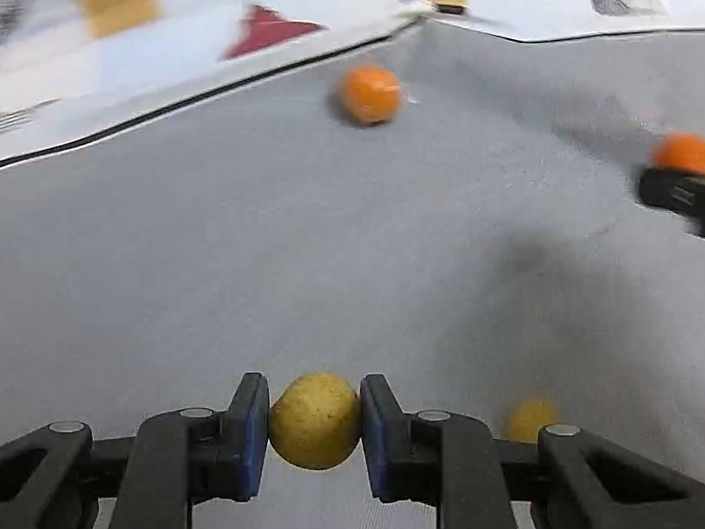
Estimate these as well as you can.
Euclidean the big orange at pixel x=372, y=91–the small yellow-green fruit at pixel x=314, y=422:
0.288 m.
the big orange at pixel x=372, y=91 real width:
0.041 m.
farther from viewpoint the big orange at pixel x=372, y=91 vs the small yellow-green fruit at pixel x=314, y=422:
The big orange.
